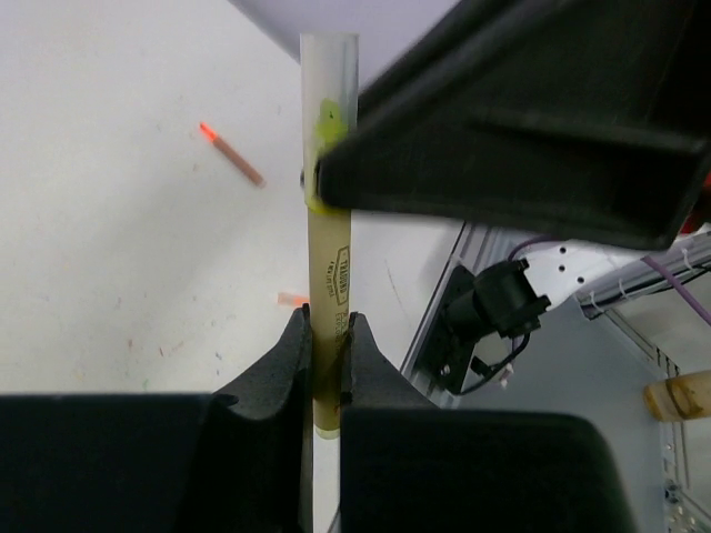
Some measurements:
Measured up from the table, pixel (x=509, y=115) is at 38.2 cm.
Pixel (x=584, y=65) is 39.4 cm above the table.
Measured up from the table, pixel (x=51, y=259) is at 0.0 cm.
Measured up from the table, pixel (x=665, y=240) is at 38.4 cm.
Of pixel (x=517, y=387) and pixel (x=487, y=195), pixel (x=487, y=195) is higher.
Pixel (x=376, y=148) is 36.6 cm above the table.
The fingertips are 29.5 cm off the table.
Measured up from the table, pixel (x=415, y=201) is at 36.1 cm.
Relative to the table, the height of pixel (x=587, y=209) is 37.6 cm.
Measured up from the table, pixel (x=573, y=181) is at 37.8 cm.
